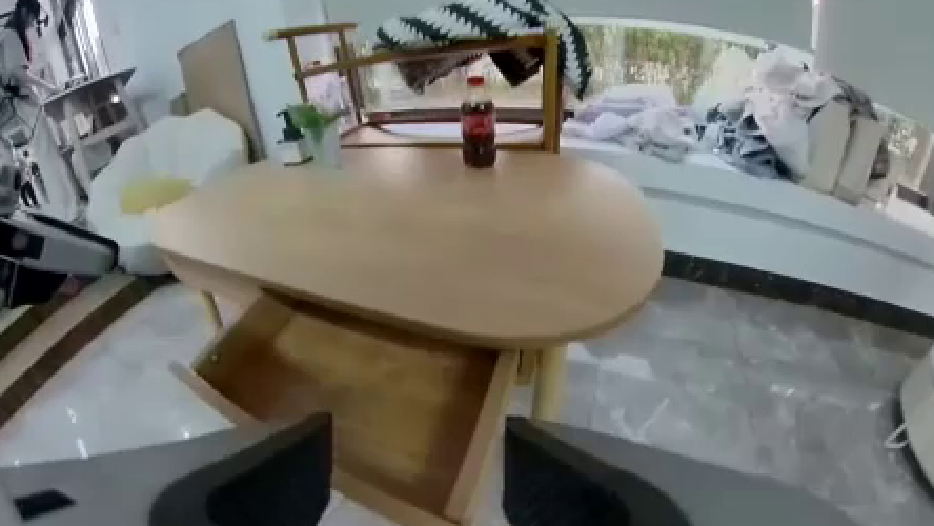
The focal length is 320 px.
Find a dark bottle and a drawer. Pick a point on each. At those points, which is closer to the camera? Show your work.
Dark bottle: at (476, 129), depth ≈ 51.6 cm
Drawer: at (364, 409), depth ≈ 33.2 cm
Compare the depths: 33.2 < 51.6
Closer to the camera: drawer
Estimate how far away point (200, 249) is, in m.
0.454
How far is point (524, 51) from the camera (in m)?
0.744
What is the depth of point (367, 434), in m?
0.309
